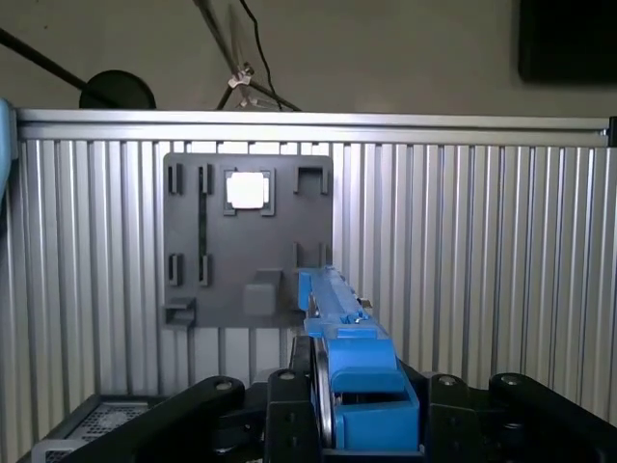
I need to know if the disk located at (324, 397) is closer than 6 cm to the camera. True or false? False
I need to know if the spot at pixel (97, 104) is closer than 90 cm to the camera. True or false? False
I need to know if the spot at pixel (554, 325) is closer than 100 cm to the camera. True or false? True
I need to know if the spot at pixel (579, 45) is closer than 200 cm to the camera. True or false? True
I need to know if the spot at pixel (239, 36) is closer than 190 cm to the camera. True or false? True
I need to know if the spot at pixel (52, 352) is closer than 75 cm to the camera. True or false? True
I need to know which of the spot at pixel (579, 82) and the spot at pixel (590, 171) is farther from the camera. The spot at pixel (579, 82)
